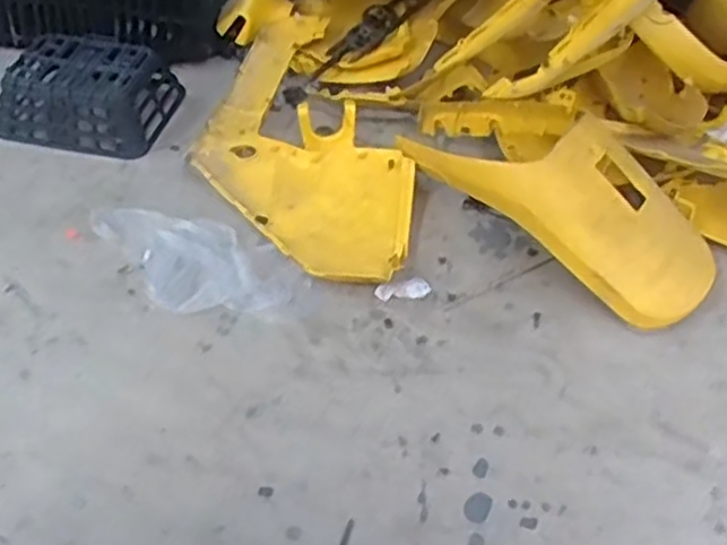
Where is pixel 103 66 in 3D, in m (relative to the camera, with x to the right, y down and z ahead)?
(-0.516, -0.410, 1.538)

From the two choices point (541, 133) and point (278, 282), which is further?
point (541, 133)

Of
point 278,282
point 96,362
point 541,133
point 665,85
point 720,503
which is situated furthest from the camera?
point 665,85

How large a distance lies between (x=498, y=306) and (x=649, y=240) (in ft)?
0.879

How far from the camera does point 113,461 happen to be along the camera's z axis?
101.4 centimetres

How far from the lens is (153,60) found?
60.59 inches

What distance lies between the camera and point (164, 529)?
0.946m

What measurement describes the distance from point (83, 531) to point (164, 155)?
752 millimetres

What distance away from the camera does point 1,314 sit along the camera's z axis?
1194mm

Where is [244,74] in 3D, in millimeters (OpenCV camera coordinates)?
(-251, -420, 1631)

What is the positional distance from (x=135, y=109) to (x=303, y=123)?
32.3cm

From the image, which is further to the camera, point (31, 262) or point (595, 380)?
point (31, 262)

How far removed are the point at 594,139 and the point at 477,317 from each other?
355 mm

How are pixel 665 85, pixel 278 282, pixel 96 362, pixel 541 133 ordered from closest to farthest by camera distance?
pixel 96 362, pixel 278 282, pixel 541 133, pixel 665 85

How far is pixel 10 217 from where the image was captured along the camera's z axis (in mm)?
1364

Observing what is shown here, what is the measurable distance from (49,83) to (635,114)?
115.4 centimetres

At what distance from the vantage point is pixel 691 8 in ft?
5.084

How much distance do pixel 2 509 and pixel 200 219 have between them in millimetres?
566

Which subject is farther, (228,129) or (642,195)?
(228,129)

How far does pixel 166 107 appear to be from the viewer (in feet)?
5.178

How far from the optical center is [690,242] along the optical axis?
1.279 meters

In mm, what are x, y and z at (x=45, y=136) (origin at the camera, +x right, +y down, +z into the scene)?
(-613, -263, 1500)

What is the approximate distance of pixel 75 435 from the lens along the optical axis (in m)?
1.036
